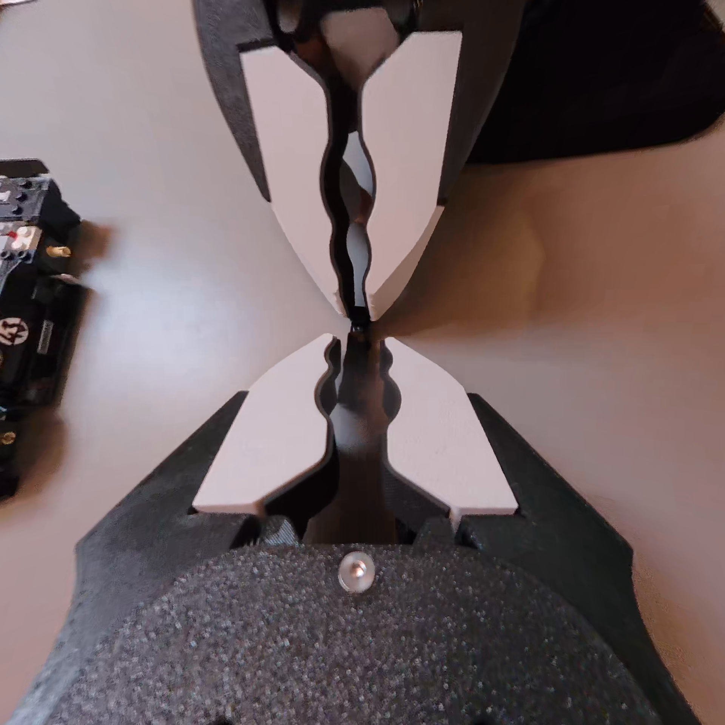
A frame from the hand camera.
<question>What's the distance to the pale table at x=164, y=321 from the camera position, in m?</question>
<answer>0.161</answer>
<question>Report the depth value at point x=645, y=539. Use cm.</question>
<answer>12.4</answer>
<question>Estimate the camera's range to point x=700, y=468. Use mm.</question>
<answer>130</answer>
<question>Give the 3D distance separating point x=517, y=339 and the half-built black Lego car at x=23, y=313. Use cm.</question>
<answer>23.8</answer>
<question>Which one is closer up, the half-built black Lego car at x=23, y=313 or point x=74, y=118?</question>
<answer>half-built black Lego car at x=23, y=313</answer>
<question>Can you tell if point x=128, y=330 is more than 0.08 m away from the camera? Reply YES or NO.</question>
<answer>YES</answer>
